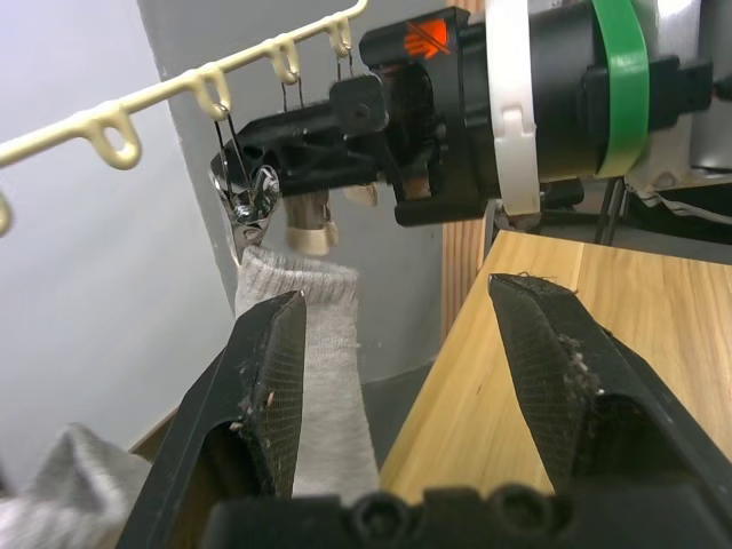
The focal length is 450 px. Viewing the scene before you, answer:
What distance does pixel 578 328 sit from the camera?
0.072 m

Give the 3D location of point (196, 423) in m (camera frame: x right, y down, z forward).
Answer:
(-0.024, 0.022, 0.063)

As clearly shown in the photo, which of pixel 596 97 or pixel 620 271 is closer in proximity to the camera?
pixel 596 97

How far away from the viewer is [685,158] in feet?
0.380

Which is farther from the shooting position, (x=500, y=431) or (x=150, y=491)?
(x=500, y=431)

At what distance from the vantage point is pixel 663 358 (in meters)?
0.382

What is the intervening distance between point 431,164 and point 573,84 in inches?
1.63

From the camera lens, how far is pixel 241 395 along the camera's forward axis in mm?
65

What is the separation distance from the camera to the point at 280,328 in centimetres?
8.0

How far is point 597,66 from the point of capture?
0.350 ft

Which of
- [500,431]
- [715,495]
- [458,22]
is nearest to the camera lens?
[715,495]

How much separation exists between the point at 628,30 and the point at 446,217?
0.066m

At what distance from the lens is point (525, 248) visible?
53.8 centimetres

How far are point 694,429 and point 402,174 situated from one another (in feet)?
0.315

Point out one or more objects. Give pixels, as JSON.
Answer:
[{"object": "light grey sock", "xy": [315, 343]}]

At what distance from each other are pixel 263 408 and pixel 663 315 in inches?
18.33

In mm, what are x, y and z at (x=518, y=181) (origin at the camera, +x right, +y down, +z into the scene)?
(43, -25, 128)

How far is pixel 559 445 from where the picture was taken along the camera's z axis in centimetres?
7.1
